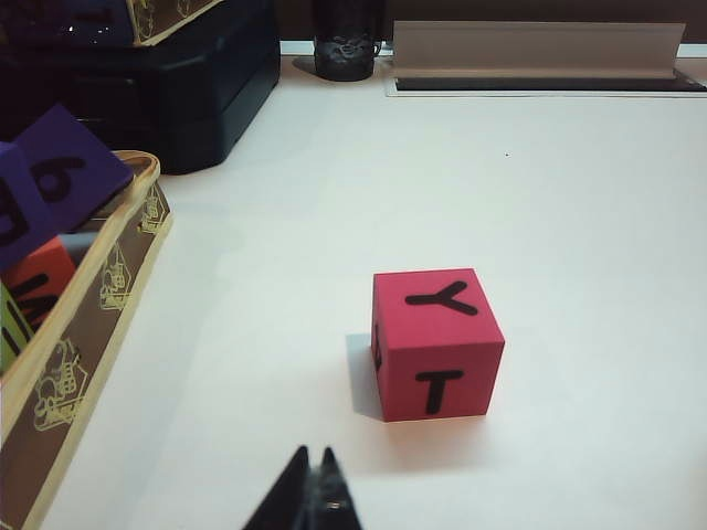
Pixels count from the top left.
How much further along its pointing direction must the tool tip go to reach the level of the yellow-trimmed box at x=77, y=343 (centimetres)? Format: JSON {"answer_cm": 12.4}
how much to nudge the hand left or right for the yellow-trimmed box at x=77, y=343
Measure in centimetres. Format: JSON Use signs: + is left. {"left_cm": 12.6}
